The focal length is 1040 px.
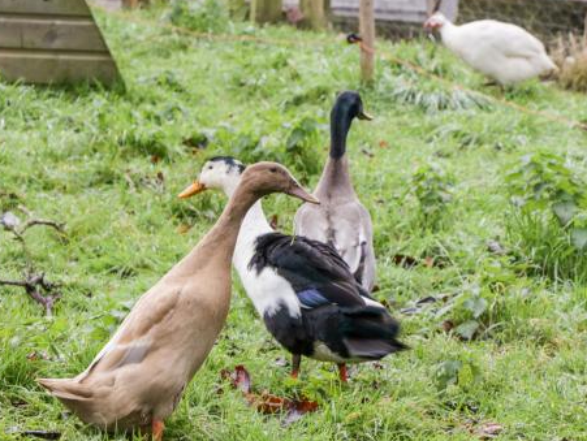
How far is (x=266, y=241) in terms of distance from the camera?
418 centimetres

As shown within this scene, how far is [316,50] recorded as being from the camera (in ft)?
32.3

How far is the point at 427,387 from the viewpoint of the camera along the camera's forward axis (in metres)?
3.96

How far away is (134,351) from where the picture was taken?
3191mm

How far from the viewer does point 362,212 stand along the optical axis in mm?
4938

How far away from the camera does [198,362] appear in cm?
331

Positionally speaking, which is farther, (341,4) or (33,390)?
(341,4)

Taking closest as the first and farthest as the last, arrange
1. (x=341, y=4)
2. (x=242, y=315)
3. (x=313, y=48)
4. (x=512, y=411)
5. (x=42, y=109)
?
(x=512, y=411)
(x=242, y=315)
(x=42, y=109)
(x=313, y=48)
(x=341, y=4)

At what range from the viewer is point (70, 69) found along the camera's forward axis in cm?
782

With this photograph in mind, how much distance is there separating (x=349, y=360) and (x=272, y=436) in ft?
1.92

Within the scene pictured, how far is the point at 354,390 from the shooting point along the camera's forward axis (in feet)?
12.8

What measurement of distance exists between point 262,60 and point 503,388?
548cm

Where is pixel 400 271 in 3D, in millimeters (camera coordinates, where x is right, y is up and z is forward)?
(544, -259, 5275)

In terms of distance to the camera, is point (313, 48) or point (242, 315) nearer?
point (242, 315)

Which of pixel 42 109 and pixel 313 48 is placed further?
pixel 313 48

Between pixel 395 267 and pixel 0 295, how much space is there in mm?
1971

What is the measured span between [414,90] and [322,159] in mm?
2322

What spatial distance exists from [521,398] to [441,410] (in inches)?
12.3

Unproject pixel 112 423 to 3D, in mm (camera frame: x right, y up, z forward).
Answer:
(-546, -614, 3189)

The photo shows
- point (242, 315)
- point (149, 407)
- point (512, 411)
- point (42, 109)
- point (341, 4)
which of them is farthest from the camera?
point (341, 4)

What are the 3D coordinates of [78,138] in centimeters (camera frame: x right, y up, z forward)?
(-135, 52, 665)

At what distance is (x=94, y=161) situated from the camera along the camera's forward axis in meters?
6.33

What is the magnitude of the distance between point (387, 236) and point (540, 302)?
1.20 m
